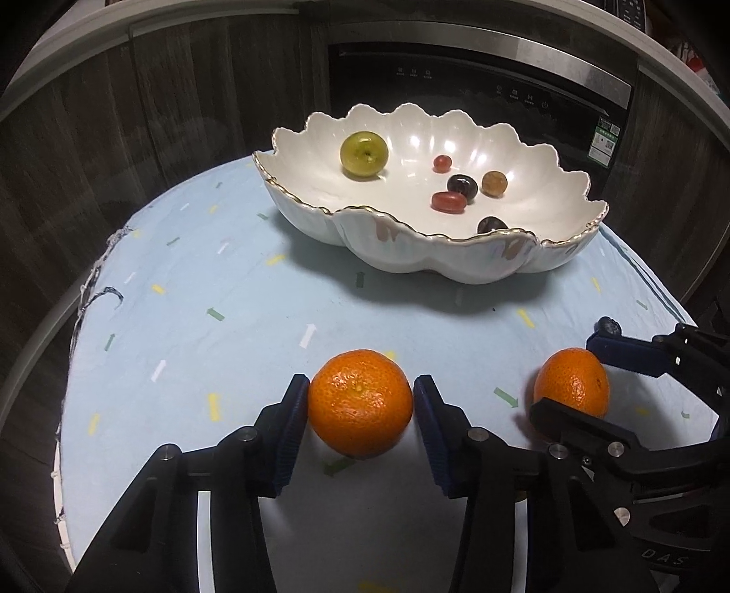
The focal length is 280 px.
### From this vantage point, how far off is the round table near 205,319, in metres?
0.161 m

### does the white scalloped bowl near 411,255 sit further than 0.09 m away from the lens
yes

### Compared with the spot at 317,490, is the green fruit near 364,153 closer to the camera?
no

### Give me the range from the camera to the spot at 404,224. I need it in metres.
0.111 m

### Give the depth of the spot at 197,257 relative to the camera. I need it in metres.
0.199 m

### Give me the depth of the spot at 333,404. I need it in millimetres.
100 mm

